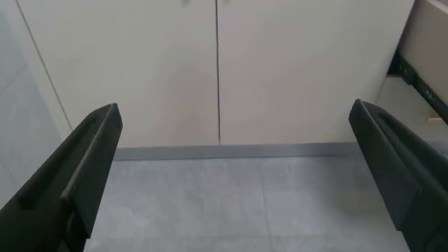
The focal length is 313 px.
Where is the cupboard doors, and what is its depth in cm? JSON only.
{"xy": [195, 46], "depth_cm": 69.4}
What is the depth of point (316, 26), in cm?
66.6
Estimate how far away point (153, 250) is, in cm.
79.7
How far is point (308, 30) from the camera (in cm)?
67.1
